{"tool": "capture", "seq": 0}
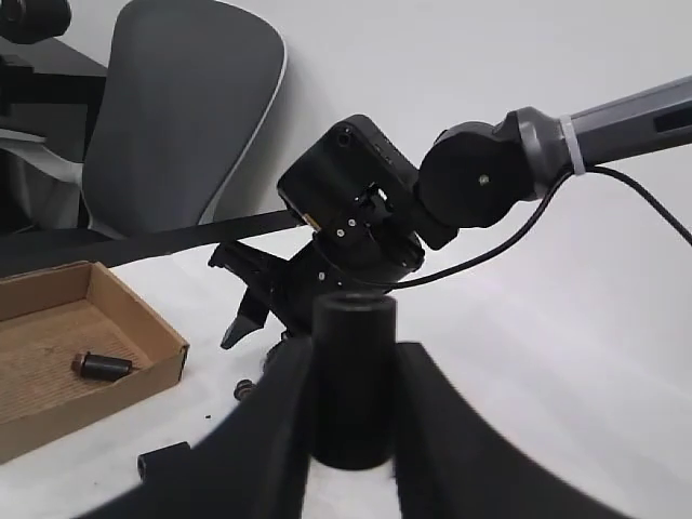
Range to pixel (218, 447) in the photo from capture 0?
About 7.5 centimetres.
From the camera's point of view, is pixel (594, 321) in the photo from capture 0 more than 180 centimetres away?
No
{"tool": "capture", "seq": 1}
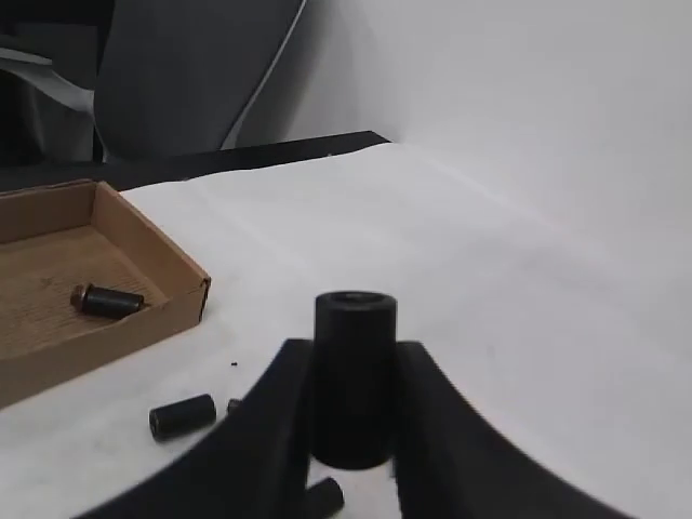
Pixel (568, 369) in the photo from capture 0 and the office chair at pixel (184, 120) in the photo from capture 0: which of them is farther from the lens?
I'd go with the office chair at pixel (184, 120) in the photo from capture 0.
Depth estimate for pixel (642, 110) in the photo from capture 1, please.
Roughly 61.2 centimetres from the viewpoint.
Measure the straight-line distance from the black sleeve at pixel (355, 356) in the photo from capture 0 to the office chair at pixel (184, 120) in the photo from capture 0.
Best guess: 104.1 centimetres.
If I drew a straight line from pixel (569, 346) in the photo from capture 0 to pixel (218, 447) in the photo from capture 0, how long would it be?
Close to 69.2 centimetres.
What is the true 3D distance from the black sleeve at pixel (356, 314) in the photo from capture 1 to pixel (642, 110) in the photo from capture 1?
63.6 centimetres or so.
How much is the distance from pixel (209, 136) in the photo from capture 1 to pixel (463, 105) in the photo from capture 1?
approx 44.4 centimetres
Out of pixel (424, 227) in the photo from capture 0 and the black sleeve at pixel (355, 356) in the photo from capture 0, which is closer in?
The black sleeve at pixel (355, 356) in the photo from capture 0 is nearer the lens.
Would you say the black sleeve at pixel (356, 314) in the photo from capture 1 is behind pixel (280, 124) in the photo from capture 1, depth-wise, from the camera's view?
No
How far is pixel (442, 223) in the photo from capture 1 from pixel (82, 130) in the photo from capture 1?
About 129.6 centimetres apart.
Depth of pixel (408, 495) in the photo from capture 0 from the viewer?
It's about 9.6 centimetres away.
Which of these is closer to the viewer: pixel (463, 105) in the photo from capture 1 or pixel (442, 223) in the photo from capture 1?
Pixel (442, 223) in the photo from capture 1 is nearer the lens.
